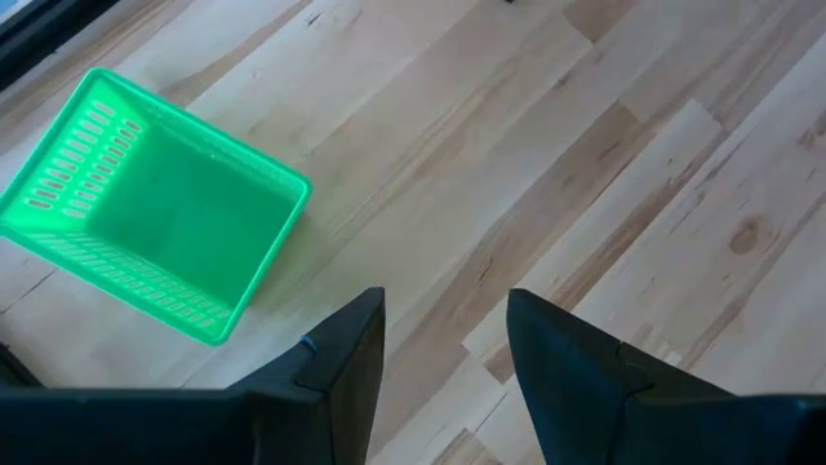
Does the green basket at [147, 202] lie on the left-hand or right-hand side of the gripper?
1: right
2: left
2: left

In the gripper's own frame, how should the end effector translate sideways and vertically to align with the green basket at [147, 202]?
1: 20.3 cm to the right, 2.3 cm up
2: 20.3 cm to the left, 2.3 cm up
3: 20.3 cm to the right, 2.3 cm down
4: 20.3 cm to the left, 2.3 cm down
4: 20.3 cm to the left, 2.3 cm down

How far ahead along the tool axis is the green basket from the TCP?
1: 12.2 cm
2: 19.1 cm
2: 19.1 cm

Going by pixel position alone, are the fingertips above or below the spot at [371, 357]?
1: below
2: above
2: above

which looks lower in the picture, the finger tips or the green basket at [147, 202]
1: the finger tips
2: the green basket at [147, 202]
1: the finger tips

